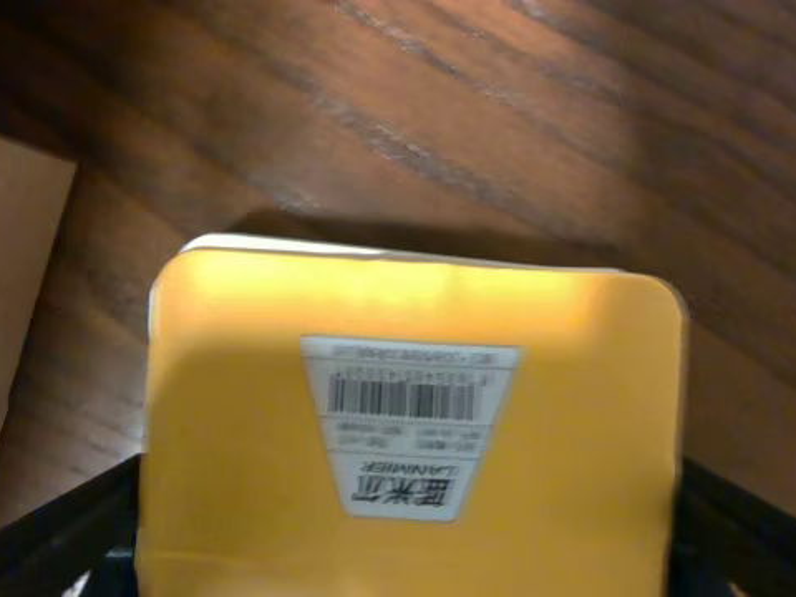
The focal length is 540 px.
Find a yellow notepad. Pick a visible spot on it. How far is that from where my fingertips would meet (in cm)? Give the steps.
Where the fingertips would meet: at (400, 494), depth ~ 9.5 cm
Yellow notepad: at (415, 405), depth ~ 7.8 cm
Forward = object depth - fingertip depth = 7.8 - 9.5 = -1.7 cm
Right of the fingertips ~ 0.2 cm
Down from the fingertips ~ -1.9 cm
Distance = sqrt(forward**2 + right**2 + down**2) = sqrt((-1.7)**2 + 0.2**2 + (-1.9)**2) = 2.6 cm
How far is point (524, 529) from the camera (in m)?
0.079
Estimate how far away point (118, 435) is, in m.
0.099
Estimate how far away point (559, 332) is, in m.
0.078
